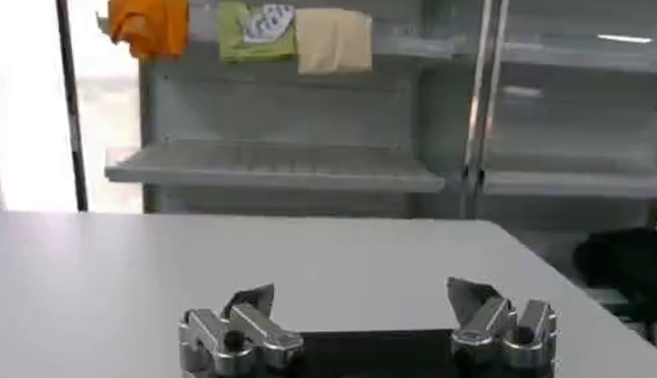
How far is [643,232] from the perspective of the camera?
53.65 inches

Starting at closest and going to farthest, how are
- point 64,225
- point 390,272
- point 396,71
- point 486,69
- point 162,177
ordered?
1. point 390,272
2. point 64,225
3. point 486,69
4. point 162,177
5. point 396,71

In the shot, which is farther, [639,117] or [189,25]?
[639,117]

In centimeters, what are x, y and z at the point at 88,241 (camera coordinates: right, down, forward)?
(-28.7, 6.3, 54.1)

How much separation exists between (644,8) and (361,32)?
3.738 feet

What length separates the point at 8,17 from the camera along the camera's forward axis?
1.642 m

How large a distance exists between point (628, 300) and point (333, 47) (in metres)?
1.106

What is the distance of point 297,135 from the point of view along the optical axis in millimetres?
1549

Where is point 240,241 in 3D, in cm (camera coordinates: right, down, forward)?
(-11.0, 6.6, 56.1)

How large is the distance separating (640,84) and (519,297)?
60.34 inches

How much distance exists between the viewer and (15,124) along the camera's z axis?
68.32 inches

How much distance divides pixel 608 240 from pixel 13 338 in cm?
154.8

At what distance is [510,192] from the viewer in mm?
1249

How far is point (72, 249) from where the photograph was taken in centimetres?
51.4

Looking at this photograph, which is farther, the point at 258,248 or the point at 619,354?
the point at 258,248

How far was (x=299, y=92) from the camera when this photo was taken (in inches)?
59.37

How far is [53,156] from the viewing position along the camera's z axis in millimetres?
1764

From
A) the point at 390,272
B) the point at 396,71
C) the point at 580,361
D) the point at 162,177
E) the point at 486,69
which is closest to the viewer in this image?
the point at 580,361

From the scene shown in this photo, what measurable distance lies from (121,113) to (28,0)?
0.481 metres

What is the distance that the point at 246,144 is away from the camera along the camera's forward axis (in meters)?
1.508

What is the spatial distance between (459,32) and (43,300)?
1120 mm

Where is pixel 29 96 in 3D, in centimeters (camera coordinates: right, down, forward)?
(-111.4, -34.5, 170.9)

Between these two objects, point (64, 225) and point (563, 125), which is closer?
point (64, 225)
